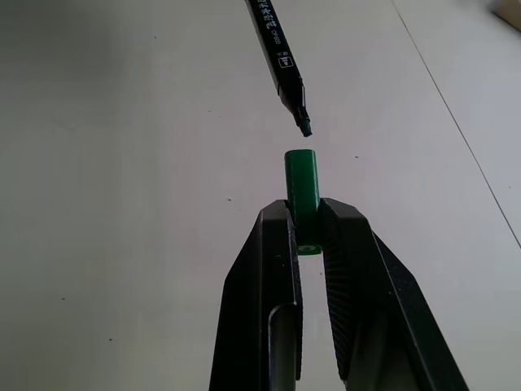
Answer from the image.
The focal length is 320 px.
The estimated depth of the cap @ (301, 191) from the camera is 98 millimeters.
